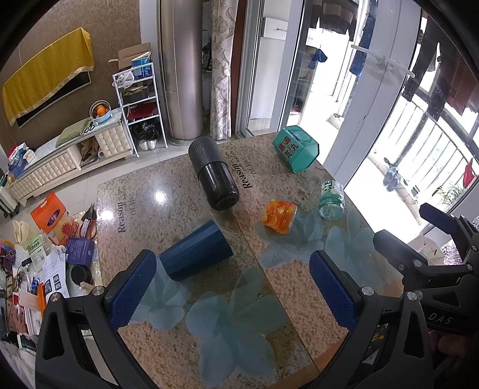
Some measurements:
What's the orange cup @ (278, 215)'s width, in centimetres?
around 5.8 centimetres
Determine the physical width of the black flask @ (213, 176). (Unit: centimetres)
around 7.3 centimetres
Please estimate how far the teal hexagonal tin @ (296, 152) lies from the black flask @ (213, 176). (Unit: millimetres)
around 215 millimetres
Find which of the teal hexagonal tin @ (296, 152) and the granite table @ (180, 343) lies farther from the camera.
the teal hexagonal tin
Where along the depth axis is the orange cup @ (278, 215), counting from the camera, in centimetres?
around 34.2 centimetres
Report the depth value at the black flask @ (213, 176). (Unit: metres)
around 0.380 metres
